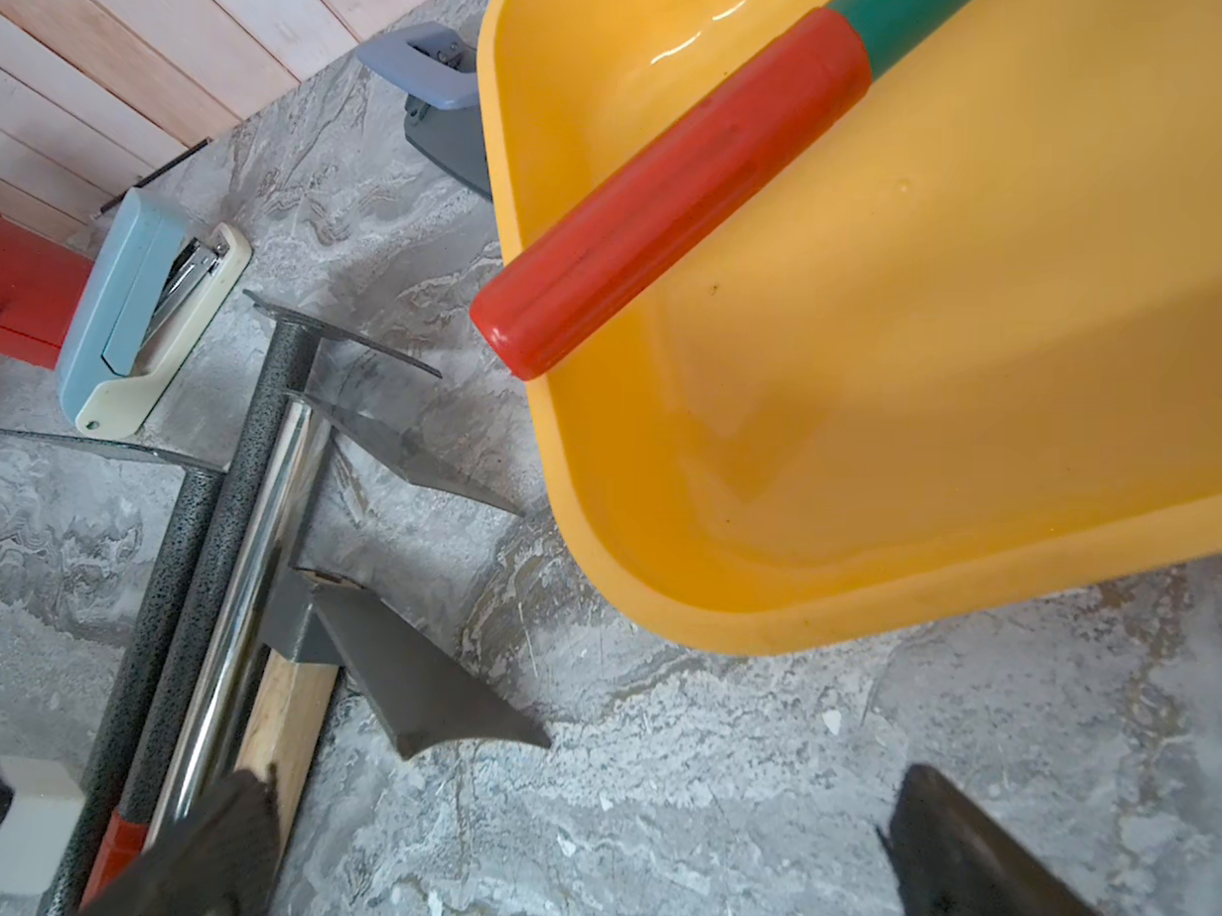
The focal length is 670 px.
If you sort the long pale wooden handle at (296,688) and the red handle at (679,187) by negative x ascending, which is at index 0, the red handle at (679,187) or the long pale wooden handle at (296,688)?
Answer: the red handle
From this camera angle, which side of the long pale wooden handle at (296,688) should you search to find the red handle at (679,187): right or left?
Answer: right
